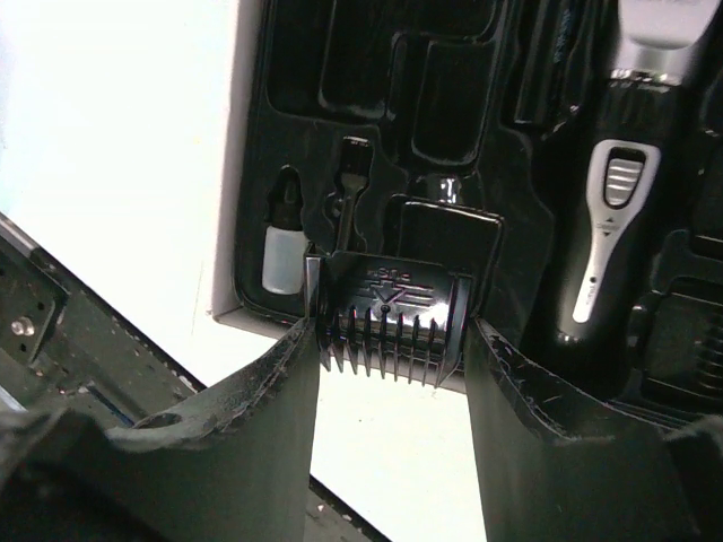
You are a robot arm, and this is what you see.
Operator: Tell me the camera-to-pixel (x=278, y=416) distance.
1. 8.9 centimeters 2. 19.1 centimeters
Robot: 1
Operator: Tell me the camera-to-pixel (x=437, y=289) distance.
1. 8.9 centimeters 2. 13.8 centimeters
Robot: 2
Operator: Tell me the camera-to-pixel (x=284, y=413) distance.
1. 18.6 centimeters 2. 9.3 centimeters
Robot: 2
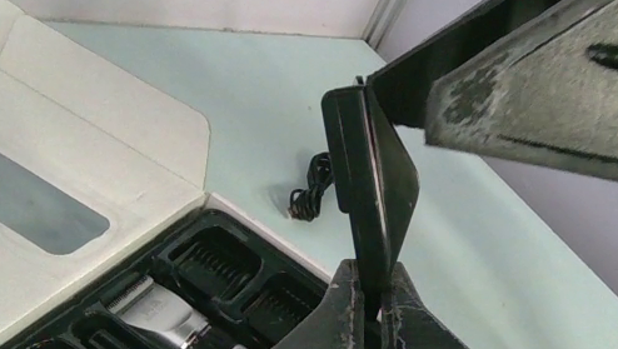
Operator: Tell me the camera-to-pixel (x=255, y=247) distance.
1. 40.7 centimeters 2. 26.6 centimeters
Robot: 1
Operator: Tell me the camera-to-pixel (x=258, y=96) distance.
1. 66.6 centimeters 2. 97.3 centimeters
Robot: 1
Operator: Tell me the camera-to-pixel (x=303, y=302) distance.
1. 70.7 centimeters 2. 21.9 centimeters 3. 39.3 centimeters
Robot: 3
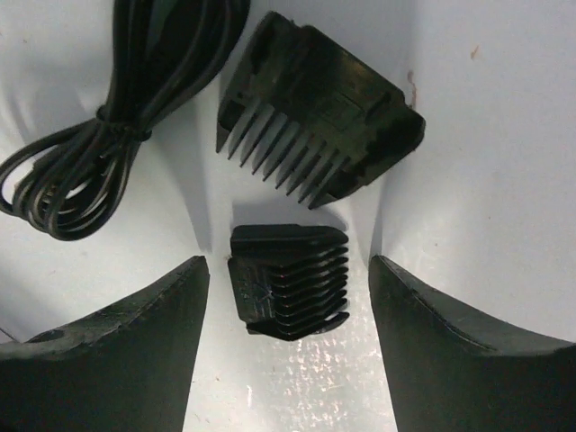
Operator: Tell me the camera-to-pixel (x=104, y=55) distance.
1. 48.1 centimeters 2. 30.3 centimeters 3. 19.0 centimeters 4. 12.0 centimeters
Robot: 4
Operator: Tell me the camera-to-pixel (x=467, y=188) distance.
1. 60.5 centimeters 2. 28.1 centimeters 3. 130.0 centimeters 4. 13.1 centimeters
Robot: 4
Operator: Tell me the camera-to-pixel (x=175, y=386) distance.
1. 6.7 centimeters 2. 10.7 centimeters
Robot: 2
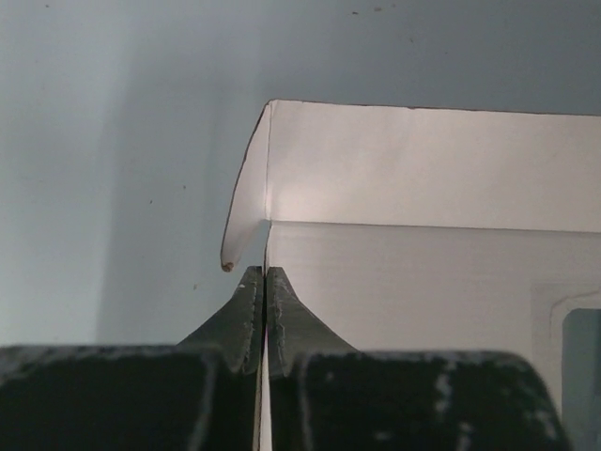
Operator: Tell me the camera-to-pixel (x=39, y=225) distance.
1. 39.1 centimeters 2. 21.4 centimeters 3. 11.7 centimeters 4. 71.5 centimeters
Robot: 2
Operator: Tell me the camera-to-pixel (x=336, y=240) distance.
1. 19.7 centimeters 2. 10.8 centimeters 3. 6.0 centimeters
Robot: 1
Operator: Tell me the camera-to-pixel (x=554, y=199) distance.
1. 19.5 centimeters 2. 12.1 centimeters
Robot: 1
